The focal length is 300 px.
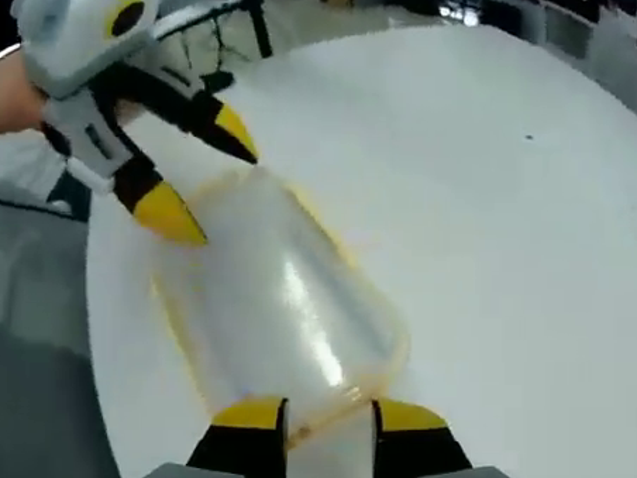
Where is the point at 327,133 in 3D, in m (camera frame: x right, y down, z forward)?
(0.011, -0.132, 0.356)

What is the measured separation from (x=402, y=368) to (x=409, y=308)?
48 mm

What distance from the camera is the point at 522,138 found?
32.5 centimetres

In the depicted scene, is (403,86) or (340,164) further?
(403,86)

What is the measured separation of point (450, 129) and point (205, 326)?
0.359 m

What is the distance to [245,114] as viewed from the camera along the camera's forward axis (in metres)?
0.412

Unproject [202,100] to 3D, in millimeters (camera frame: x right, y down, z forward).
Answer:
(-81, -98, 182)

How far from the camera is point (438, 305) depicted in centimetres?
21.5

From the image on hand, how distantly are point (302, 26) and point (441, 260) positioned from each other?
160.45 inches

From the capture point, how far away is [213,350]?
0.216 m

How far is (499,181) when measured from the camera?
0.282m

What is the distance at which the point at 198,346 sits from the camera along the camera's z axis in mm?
219

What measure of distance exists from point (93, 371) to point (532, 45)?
1244 mm

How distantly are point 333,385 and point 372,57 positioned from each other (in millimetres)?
570

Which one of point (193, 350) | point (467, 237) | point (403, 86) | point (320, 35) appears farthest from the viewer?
point (320, 35)

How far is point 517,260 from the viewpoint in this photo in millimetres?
226

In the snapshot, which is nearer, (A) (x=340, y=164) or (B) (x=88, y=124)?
(B) (x=88, y=124)

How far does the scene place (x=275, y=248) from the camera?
26.2 centimetres

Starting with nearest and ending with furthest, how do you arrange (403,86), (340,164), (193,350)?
1. (193,350)
2. (340,164)
3. (403,86)

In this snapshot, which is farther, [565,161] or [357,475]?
[565,161]

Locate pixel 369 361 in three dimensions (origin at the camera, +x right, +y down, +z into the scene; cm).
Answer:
(3.6, 8.7, 19.7)

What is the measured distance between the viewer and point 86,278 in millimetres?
278

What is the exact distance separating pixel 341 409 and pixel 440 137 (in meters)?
0.316
